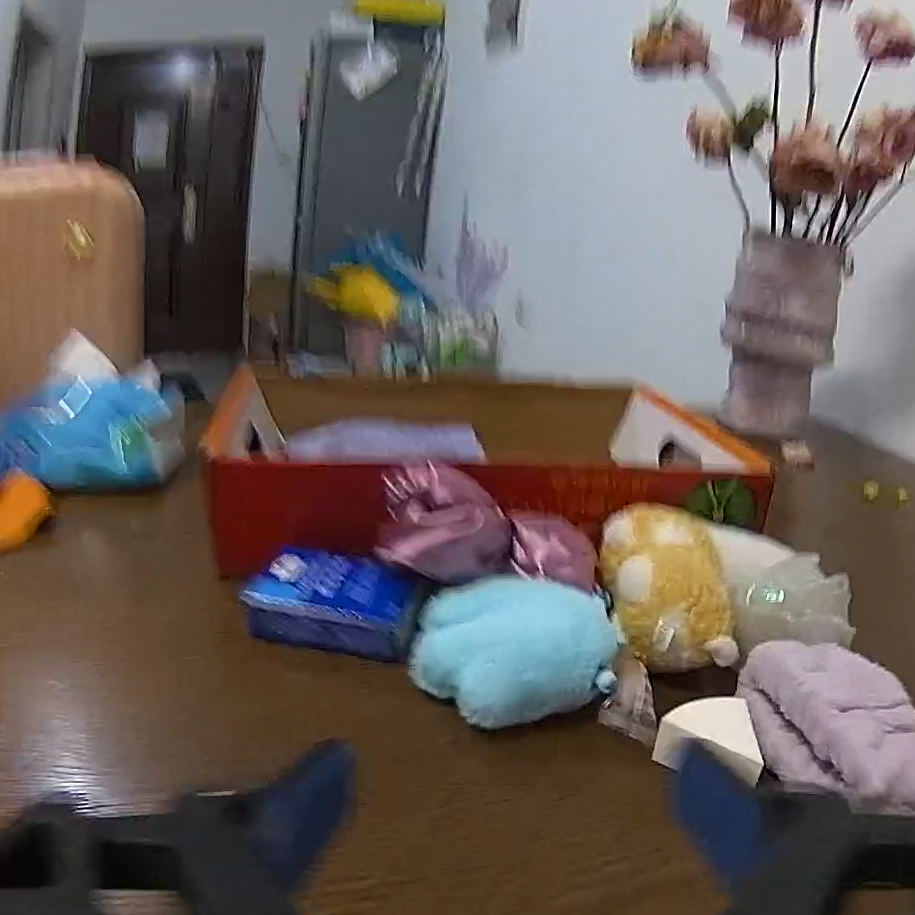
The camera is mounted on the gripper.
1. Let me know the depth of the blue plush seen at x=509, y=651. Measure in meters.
0.291 meters
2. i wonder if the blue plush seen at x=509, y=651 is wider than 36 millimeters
Yep
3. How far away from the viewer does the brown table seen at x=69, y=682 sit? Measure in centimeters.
28.2 centimeters
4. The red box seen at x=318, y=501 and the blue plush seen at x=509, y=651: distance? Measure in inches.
5.6 inches
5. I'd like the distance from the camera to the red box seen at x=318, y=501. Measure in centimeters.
36.9 centimeters
